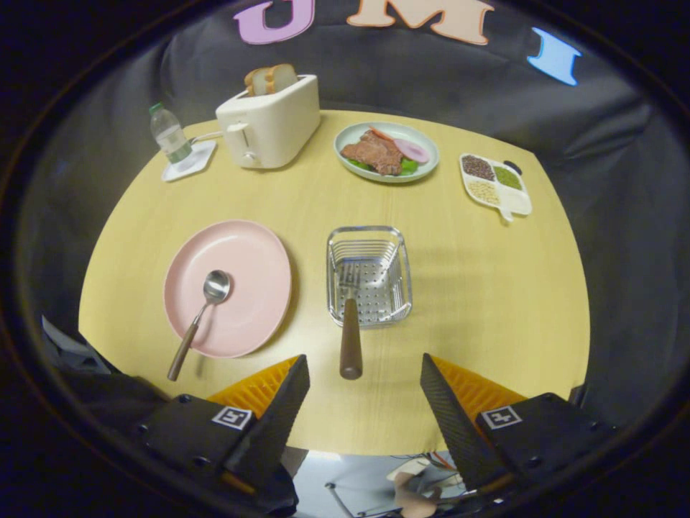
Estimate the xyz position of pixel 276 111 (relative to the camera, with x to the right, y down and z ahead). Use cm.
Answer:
(-11.1, -25.3, 27.6)

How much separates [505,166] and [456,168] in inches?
5.14

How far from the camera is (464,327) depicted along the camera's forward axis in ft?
0.91

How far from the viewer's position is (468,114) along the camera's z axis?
0.48m

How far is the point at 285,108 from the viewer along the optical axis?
0.29 meters

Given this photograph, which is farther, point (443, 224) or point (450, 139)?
point (450, 139)

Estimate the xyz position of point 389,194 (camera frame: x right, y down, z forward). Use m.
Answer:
(0.072, -0.123, 0.373)

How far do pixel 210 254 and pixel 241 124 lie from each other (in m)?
0.23

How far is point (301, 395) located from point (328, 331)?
6.70 inches

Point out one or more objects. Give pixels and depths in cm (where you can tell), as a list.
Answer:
- small divided tray [495,184]: 36.4 cm
- spoon [217,286]: 29.6 cm
- water bottle [169,134]
- fork [349,327]
- cream toaster [270,122]: 29.0 cm
- round wooden table [482,301]: 29.1 cm

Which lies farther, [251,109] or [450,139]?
[450,139]

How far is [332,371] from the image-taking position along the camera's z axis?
26.2cm

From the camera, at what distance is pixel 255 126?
288mm

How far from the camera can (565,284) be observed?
0.30 m

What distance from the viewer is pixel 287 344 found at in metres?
0.28

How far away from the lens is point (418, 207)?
1.181ft

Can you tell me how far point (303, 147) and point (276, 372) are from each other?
18.19 inches
